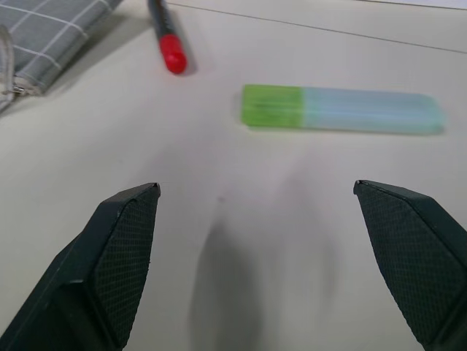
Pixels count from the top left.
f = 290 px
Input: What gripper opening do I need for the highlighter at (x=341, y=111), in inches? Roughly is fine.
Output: It's about 1 inch across.
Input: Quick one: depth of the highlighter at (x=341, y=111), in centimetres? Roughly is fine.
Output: Estimated at 16 centimetres.
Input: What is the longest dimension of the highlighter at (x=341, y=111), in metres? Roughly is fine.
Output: My estimate is 0.12 metres.
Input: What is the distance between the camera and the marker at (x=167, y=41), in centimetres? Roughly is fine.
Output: 21 centimetres or so.
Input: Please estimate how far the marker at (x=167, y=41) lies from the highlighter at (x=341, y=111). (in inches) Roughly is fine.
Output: Close to 5 inches.
